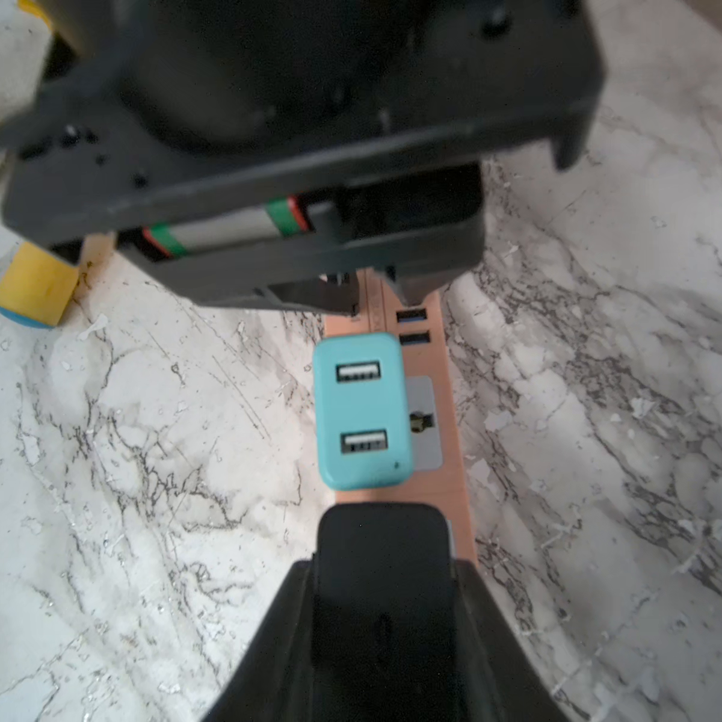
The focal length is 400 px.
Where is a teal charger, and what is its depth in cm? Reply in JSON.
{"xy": [361, 410], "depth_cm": 10.8}
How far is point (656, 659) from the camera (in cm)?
16.0
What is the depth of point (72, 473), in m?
0.181
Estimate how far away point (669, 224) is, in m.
0.210
